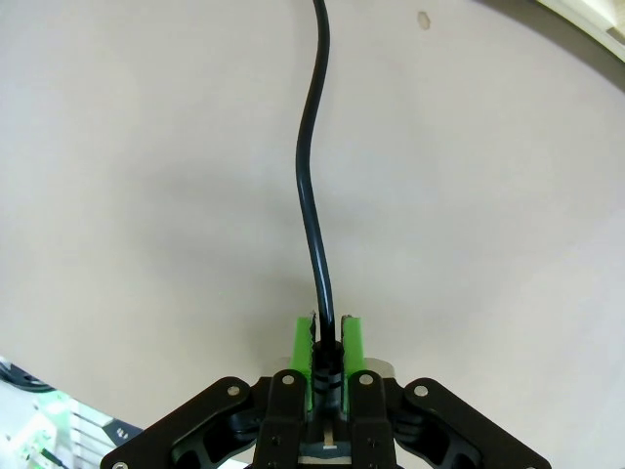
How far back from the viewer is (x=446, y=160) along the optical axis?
22.3 centimetres

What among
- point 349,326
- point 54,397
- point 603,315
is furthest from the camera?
point 54,397

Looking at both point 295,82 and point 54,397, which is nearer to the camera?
point 295,82

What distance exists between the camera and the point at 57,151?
8.44 inches

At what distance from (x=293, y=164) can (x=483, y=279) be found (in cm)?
15.4

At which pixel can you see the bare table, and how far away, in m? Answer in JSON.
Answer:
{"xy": [127, 195], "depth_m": 0.219}

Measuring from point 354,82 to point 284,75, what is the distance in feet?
0.151

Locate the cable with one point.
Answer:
(308, 197)

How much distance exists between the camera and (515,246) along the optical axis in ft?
0.753

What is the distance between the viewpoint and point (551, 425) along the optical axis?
0.246m

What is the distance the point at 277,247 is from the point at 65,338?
0.620ft

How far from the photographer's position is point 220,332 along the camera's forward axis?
22.9cm

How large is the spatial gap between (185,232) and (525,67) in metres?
0.282

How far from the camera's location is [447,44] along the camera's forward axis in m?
0.215

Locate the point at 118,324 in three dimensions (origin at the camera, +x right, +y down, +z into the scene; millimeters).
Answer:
(-142, 59, 227)

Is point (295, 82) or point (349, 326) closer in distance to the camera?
point (349, 326)

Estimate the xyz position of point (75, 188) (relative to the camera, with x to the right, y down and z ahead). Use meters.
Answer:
(-0.174, -0.040, 0.217)

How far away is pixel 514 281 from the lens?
232 millimetres

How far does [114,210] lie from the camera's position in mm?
220
